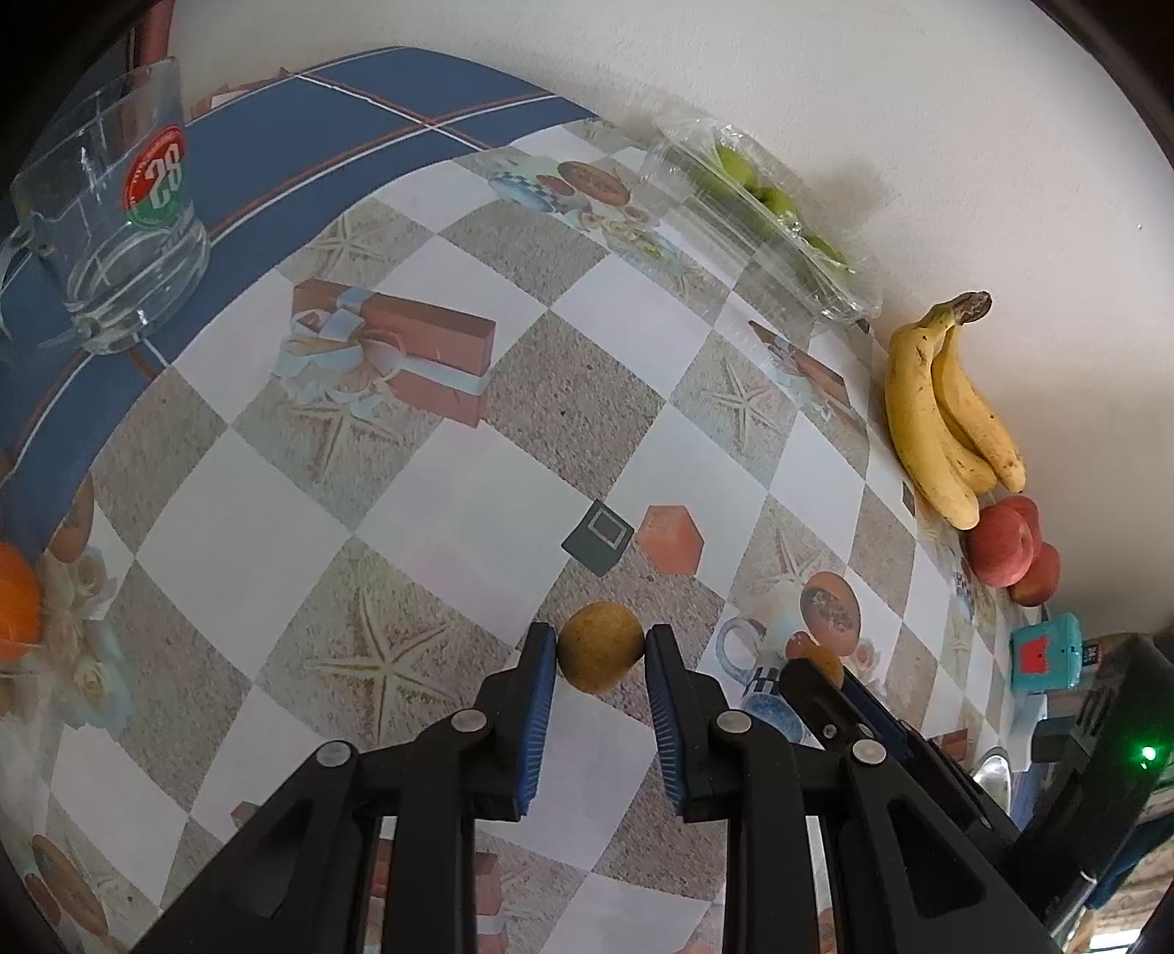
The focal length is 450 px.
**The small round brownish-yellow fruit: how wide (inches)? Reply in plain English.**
The width across the small round brownish-yellow fruit works out to 1.1in.

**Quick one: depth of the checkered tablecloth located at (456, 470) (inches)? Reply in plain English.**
The depth of the checkered tablecloth is 6.0in.

